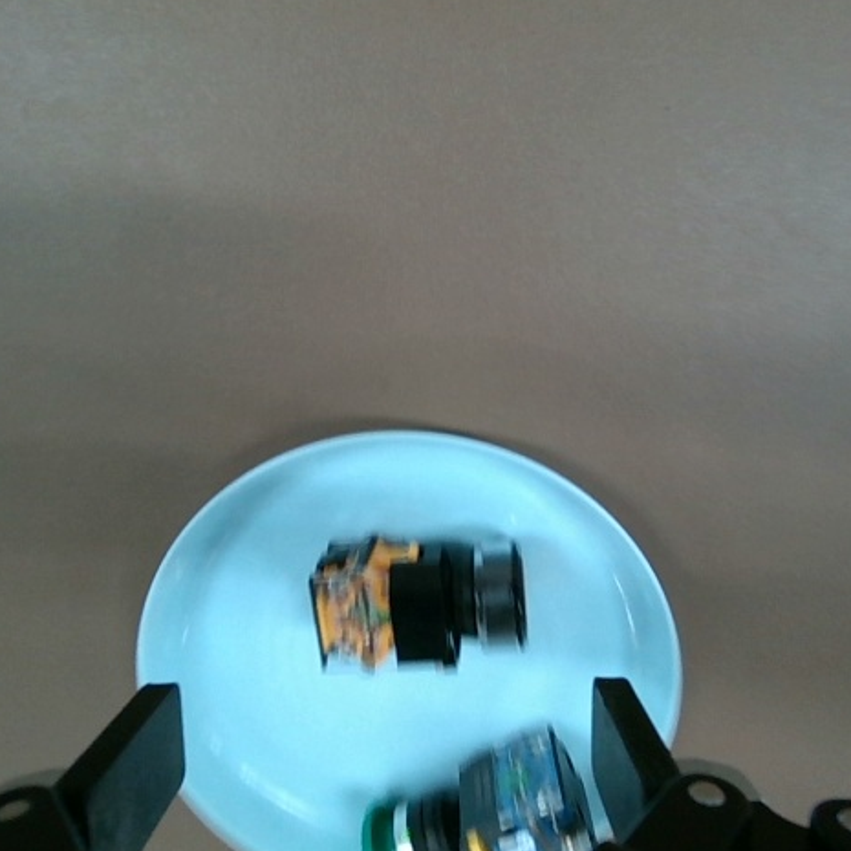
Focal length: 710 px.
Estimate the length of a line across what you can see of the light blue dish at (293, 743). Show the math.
Actual span ~ 18.3 cm
Edges: (138, 664), (671, 618)
Apparent span = sqrt((671 - 138)**2 + (664 - 618)**2) = 535 px
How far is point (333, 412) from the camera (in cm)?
23.7
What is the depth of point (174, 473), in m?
0.244
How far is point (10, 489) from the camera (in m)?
0.247
